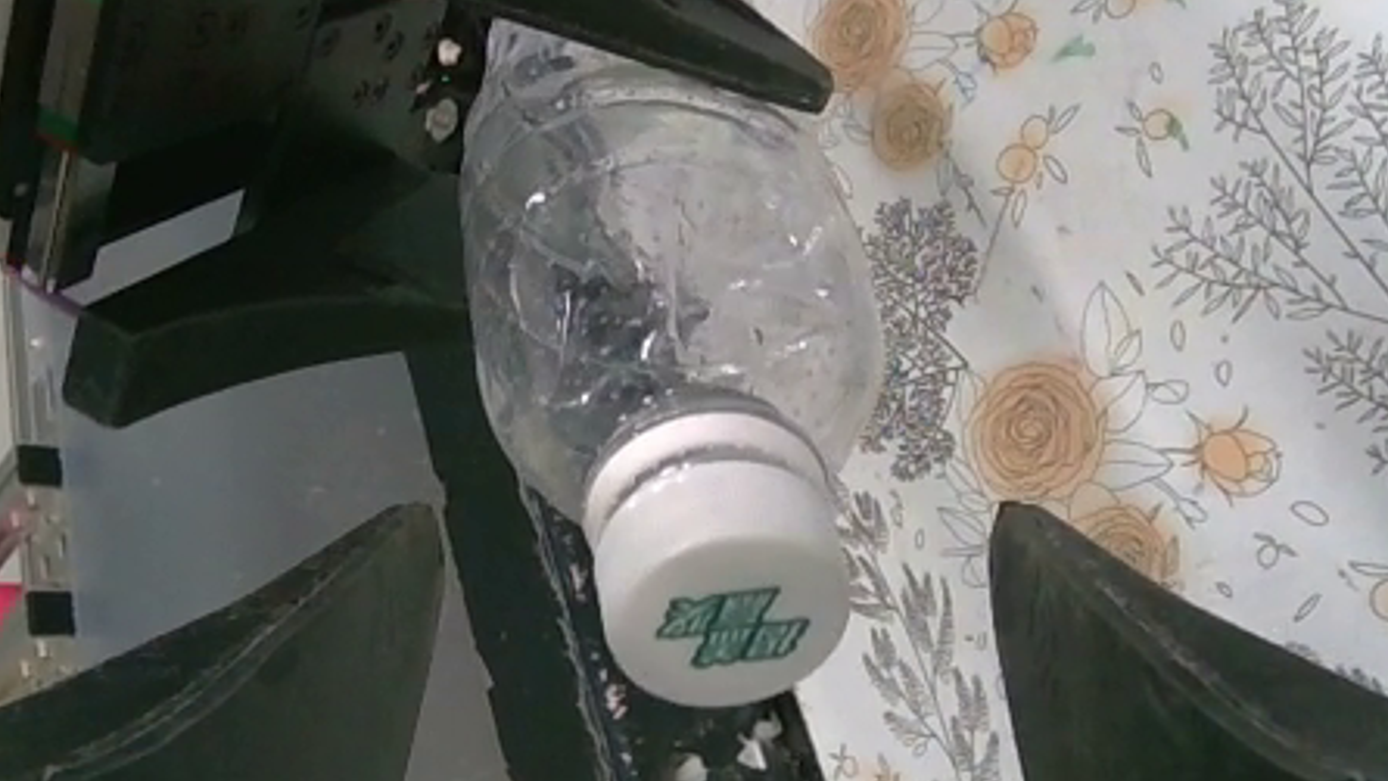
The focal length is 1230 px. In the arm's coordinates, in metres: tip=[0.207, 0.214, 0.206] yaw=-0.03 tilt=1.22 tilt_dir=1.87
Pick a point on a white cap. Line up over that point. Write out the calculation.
White cap: pixel (720, 574)
Where the gripper would land: (715, 528)
Gap right in the picture ≈ 0.007 m
Gap up in the picture ≈ -0.006 m
Picture right, in the arm's axes = (cos(yaw), sin(yaw)) = (cos(-0.03), sin(-0.03)) = (1.000, -0.030)
Picture up, in the arm's axes = (-sin(yaw), cos(yaw)) = (0.030, 1.000)
Move = gap right × picture right + gap up × picture up = 0.007 × (1.000, -0.030) + (-0.006) × (0.030, 1.000) = (0.007, -0.006) m
New position = tip + move = (0.207, 0.214) + (0.007, -0.006) = (0.214, 0.208) m
Distance to move = √(0.007² + (-0.006)²) = 0.009 m
Lined up to begin with (within 0.02 m)? 0.009 < 0.02, so yes
